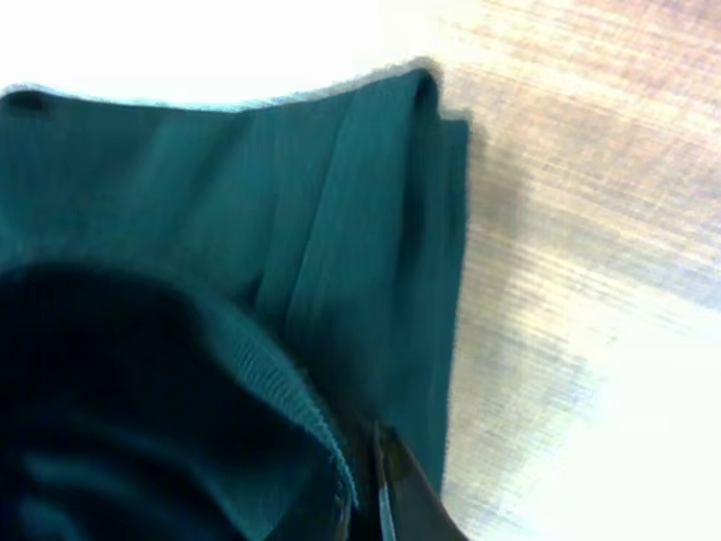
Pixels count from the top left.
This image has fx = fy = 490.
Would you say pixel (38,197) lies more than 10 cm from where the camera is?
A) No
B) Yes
B
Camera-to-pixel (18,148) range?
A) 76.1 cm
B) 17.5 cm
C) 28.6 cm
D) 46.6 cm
B
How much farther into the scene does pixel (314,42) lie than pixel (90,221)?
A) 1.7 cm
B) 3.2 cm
B
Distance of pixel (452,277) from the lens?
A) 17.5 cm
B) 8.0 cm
A
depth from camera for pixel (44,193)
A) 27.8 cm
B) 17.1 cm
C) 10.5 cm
B
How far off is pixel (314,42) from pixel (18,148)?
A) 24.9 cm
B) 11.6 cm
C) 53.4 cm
B
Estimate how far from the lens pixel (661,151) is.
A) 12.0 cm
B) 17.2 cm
B
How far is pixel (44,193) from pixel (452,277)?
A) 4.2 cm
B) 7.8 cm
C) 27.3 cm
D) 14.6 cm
D
